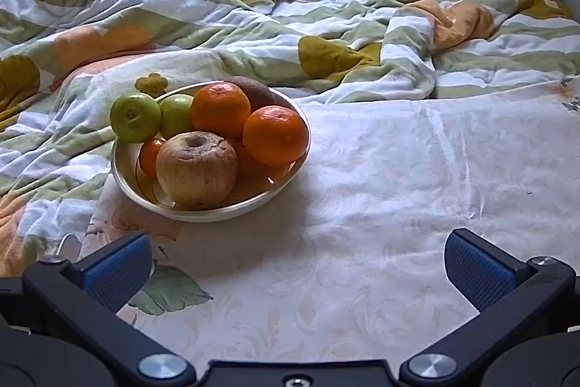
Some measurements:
**Please say whether the wrinkled tan apple at pixel [198, 168] is too wide for gripper fingers that open to 6in.
[1] No
[2] Yes**
1

**With the white floral-print cloth at pixel [420, 193] as the reference, is the wrinkled tan apple at pixel [198, 168] to its left or right in the image?
[1] left
[2] right**
1

